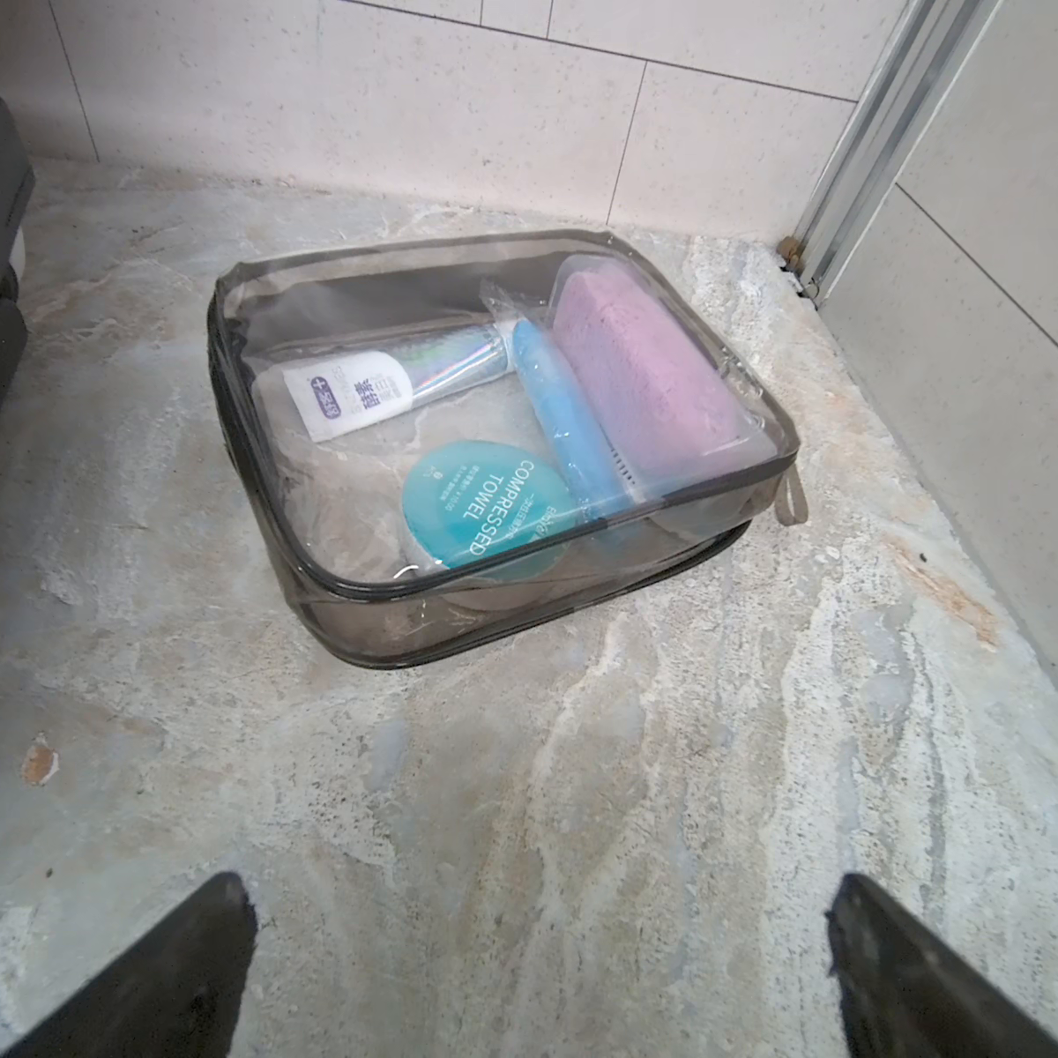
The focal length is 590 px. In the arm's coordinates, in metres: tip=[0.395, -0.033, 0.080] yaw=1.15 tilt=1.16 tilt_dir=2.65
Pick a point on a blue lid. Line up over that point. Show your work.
Blue lid: pixel (488, 497)
Spot straight below the gripper: (474, 974)
Error right in the image ~ -0.003 m
Error up in the image ~ 0.130 m
Image right, in the arm's axes = (cos(yaw), sin(yaw)) = (cos(1.15), sin(1.15)) = (0.408, 0.913)
Image up, in the arm's axes = (-sin(yaw), cos(yaw)) = (-0.913, 0.408)
Move = error right * image right + error up * image up = -0.003 * (0.408, 0.913) + 0.130 * (-0.913, 0.408) = (-0.120, 0.050) m
Goal = tip + move = (0.395, -0.033) + (-0.120, 0.050) = (0.275, 0.017) m
Distance to move = sqrt((-0.120)**2 + 0.050**2) = 0.130 m
Already lined up (within 0.02 m)? 0.130 >= 0.02, so no
